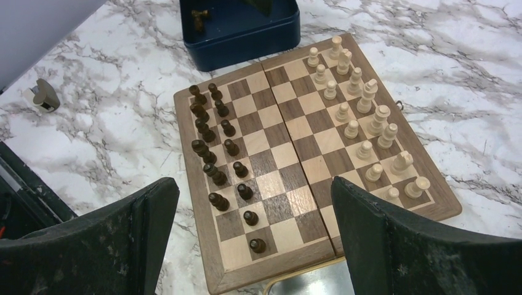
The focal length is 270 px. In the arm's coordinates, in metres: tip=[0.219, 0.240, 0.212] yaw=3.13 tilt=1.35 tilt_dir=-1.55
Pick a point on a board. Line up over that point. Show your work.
Board: pixel (296, 149)
Where the gripper would land: (282, 235)
Offset right in the picture ≈ 0.022 m
Offset up in the picture ≈ 0.104 m
Picture right, in the arm's axes = (cos(yaw), sin(yaw)) = (cos(3.13), sin(3.13)) = (-1.000, 0.012)
Picture up, in the arm's axes = (-sin(yaw), cos(yaw)) = (-0.012, -1.000)
Move = offset right × picture right + offset up × picture up = 0.022 × (-1.000, 0.012) + 0.104 × (-0.012, -1.000) = (-0.023, -0.104) m
New position = tip + move = (0.219, 0.240) + (-0.023, -0.104) = (0.196, 0.136) m
Distance to move = √((-0.023)² + (-0.104)²) = 0.107 m
Lined up already (within 0.02 m)? 0.107 ≥ 0.02, so no
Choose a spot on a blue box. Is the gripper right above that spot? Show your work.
Blue box: pixel (245, 35)
Where the gripper would land: (282, 235)
Offset right in the picture ≈ -0.041 m
Offset up in the picture ≈ 0.283 m
Picture right, in the arm's axes = (cos(yaw), sin(yaw)) = (cos(3.13), sin(3.13)) = (-1.000, 0.012)
Picture up, in the arm's axes = (-sin(yaw), cos(yaw)) = (-0.012, -1.000)
Move = offset right × picture right + offset up × picture up = -0.041 × (-1.000, 0.012) + 0.283 × (-0.012, -1.000) = (0.038, -0.283) m
New position = tip + move = (0.219, 0.240) + (0.038, -0.283) = (0.257, -0.043) m
Distance to move = √(0.038² + (-0.283)²) = 0.286 m
Lined up (within 0.02 m)? 0.286 ≥ 0.02, so no
